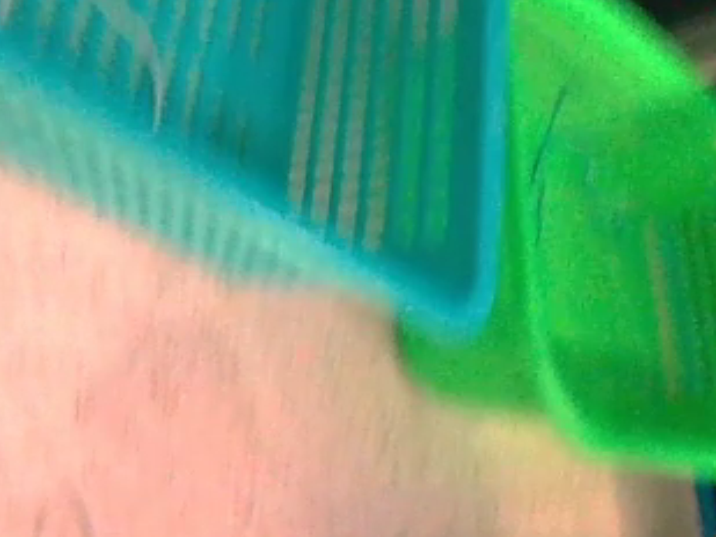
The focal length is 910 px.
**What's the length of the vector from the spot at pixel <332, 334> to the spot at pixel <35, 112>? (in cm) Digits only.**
22.0

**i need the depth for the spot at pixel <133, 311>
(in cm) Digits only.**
34.7

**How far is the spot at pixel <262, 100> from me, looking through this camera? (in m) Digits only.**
0.422

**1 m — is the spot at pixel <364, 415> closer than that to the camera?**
yes

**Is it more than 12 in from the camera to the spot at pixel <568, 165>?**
yes

